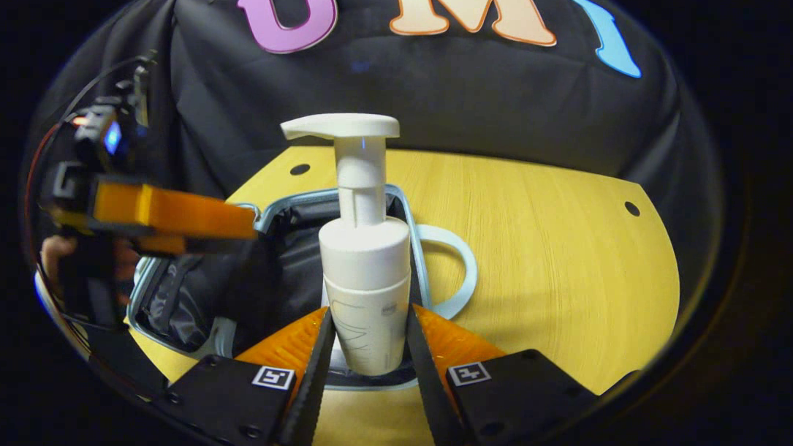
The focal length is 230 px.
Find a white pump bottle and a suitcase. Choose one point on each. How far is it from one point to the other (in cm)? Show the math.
White pump bottle: at (365, 267), depth ≈ 9.5 cm
Suitcase: at (310, 199), depth ≈ 39.2 cm
Gap in the image plane ≈ 10.8 cm
Depth gap = 39.2 - 9.5 = 29.7 cm
Distance = √(gap in the image plane² + depth gap²) = √(10.8² + 29.7²) = 31.6 cm
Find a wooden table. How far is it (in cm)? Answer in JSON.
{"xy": [544, 246], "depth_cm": 31.0}
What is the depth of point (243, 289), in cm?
25.0
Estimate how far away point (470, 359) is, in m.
0.073
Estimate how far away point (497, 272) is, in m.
0.296
